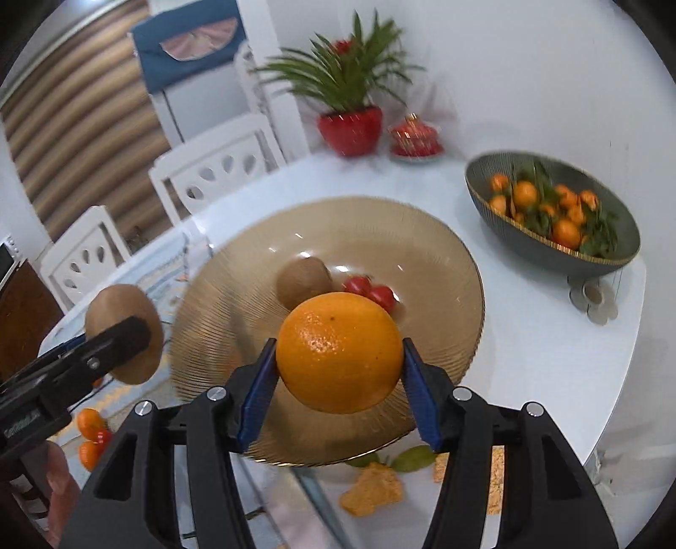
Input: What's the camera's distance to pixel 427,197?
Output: 39.7 cm.
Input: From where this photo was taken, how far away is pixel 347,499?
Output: 13.3 cm.
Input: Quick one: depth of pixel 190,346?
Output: 21.0 cm.
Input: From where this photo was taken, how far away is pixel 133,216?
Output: 139.2 cm.
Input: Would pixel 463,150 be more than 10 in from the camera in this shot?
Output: Yes.
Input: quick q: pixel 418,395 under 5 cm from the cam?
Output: No.
